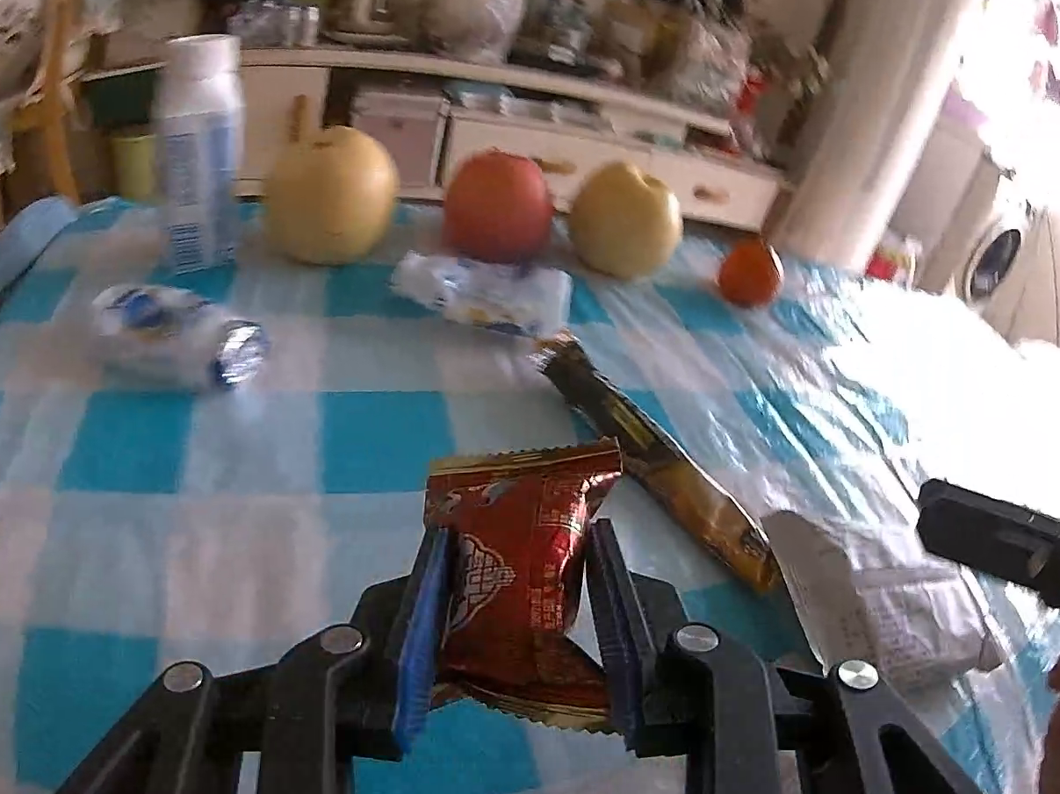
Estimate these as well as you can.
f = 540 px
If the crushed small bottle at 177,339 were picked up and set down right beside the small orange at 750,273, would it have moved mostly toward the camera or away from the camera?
Away from the camera
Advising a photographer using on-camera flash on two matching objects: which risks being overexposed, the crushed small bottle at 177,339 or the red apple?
The crushed small bottle
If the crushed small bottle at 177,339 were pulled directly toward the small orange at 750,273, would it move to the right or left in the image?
Right
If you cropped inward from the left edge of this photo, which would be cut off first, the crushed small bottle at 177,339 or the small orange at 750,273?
The crushed small bottle
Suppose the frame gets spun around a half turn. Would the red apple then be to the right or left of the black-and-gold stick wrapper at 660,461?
Right
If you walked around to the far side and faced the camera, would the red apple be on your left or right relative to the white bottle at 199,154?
Left
